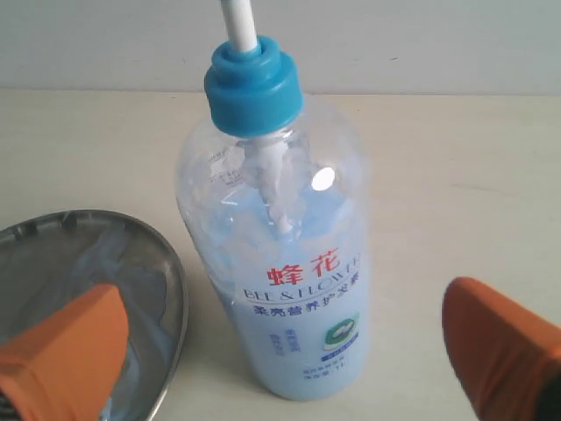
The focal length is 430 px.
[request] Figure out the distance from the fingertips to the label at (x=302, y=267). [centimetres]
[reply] 5.5
